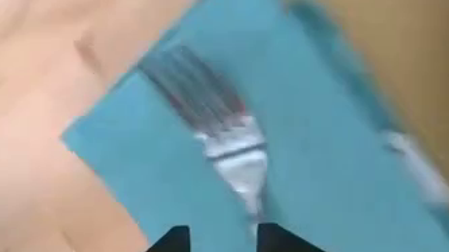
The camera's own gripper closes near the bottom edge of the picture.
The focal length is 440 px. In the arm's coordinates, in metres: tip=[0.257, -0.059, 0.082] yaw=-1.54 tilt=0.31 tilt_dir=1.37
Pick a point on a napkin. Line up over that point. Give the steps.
Napkin: at (316, 178)
Where the gripper would land: (265, 164)
Offset right in the image ~ 0.021 m
Offset up in the image ~ -0.004 m
Image right, in the arm's axes = (cos(yaw), sin(yaw)) = (cos(-1.54), sin(-1.54)) = (0.031, -1.000)
Image up, in the arm's axes = (-sin(yaw), cos(yaw)) = (1.000, 0.031)
Move = offset right * image right + offset up * image up = 0.021 * (0.031, -1.000) + (-0.004) * (1.000, 0.031) = (-0.003, -0.021) m
Goal = tip + move = (0.257, -0.059) + (-0.003, -0.021) = (0.254, -0.080) m
Length of the move = sqrt((-0.003)**2 + (-0.021)**2) = 0.021 m
Lined up before the move (within 0.02 m)? 0.021 >= 0.02, so no
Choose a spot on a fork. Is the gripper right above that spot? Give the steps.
Fork: at (221, 139)
Where the gripper would land: (265, 164)
Offset right in the image ~ -0.018 m
Offset up in the image ~ 0.010 m
Image right, in the arm's axes = (cos(yaw), sin(yaw)) = (cos(-1.54), sin(-1.54)) = (0.031, -1.000)
Image up, in the arm's axes = (-sin(yaw), cos(yaw)) = (1.000, 0.031)
Move = offset right * image right + offset up * image up = -0.018 * (0.031, -1.000) + 0.010 * (1.000, 0.031) = (0.009, 0.018) m
Goal = tip + move = (0.257, -0.059) + (0.009, 0.018) = (0.266, -0.041) m
Length of the move = sqrt(0.009**2 + 0.018**2) = 0.02012 m
Lined up (within 0.02 m)? 0.02012 >= 0.02, so no
